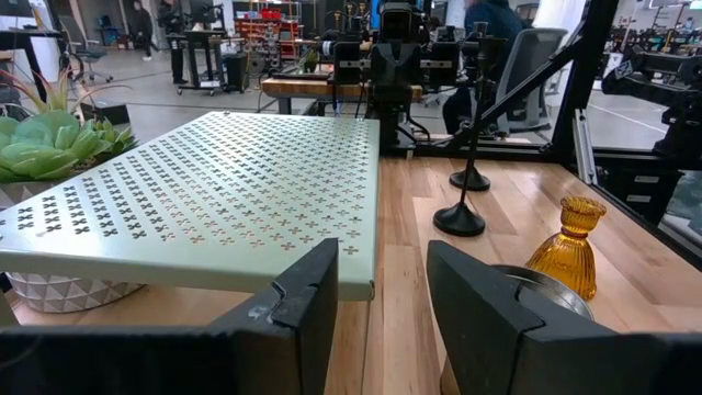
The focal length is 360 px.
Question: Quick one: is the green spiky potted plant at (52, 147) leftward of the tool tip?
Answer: yes

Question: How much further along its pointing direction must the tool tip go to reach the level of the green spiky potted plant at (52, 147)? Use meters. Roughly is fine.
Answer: 0.18 meters

